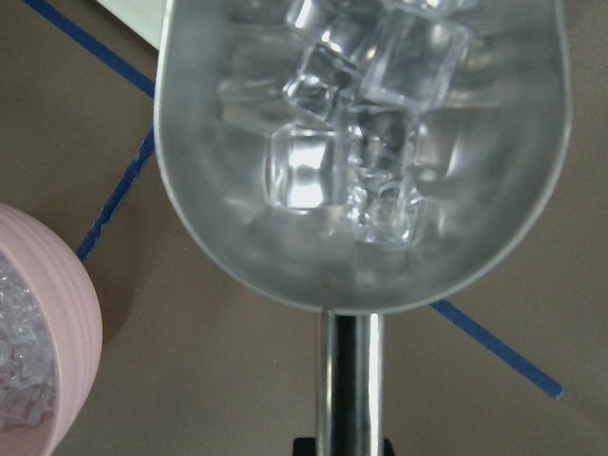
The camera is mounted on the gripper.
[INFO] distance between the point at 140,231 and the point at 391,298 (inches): 10
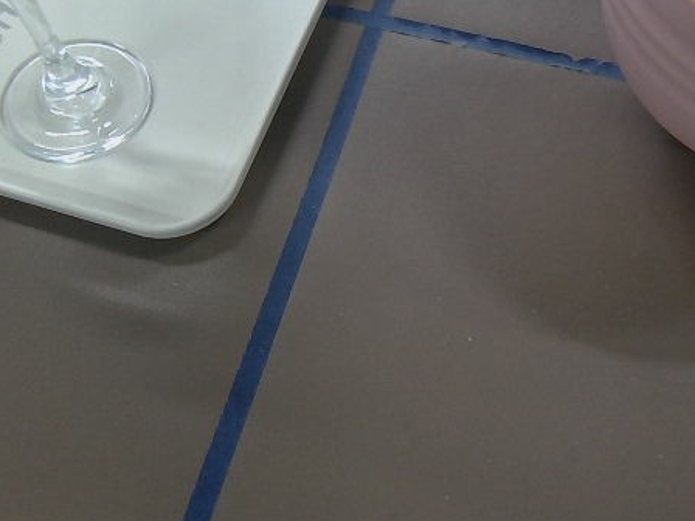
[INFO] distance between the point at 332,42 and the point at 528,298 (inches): 6
